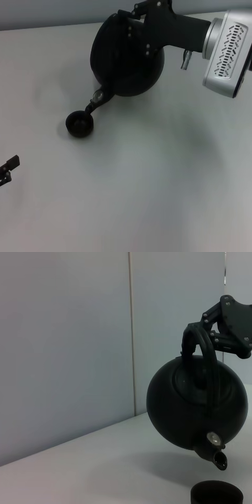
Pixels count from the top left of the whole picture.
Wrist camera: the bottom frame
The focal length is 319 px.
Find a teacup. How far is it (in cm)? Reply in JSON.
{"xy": [216, 494], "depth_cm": 33.8}
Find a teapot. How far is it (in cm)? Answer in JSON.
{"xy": [193, 409], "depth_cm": 34.5}
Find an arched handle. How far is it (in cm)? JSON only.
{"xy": [208, 359], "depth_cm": 33.1}
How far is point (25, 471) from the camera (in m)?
0.44
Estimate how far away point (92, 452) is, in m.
0.49
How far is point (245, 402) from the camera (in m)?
0.36
